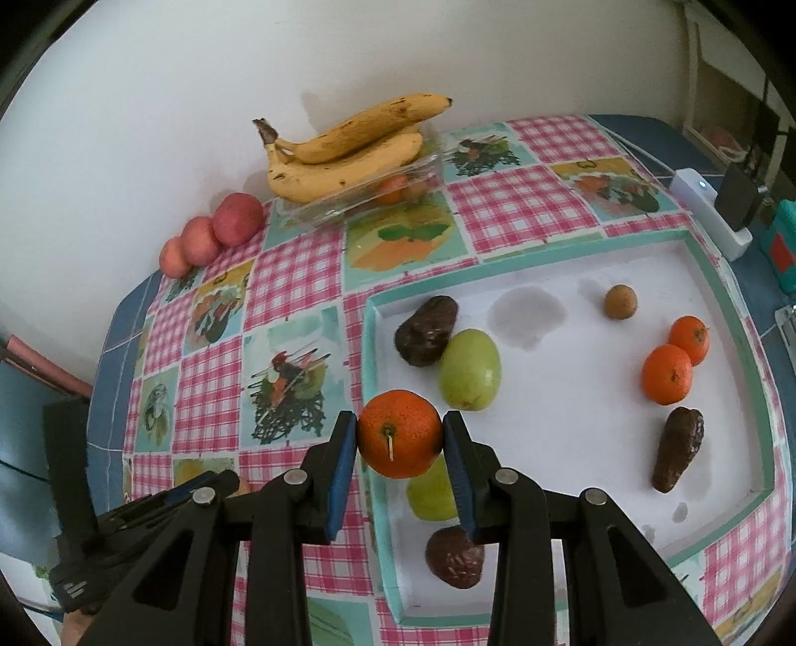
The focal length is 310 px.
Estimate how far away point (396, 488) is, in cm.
18.6
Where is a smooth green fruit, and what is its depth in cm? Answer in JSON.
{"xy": [471, 357], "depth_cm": 17.3}
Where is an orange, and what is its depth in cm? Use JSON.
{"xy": [399, 418], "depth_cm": 11.3}
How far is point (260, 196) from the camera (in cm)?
41.6
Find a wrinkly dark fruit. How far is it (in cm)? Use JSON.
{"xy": [424, 335], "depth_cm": 19.3}
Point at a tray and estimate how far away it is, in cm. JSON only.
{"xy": [570, 418], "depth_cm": 17.0}
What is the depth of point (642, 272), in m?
0.187
